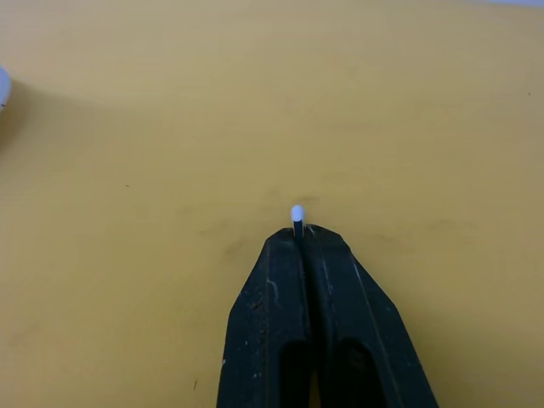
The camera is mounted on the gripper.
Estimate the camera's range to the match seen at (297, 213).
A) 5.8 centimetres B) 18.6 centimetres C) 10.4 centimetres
C)
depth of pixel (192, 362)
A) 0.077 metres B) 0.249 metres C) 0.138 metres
A)
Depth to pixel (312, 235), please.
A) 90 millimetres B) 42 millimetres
A)
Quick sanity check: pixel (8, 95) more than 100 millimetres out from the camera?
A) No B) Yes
B)
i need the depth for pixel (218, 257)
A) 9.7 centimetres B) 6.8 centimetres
A)
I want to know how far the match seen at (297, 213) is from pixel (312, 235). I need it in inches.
0.6 inches
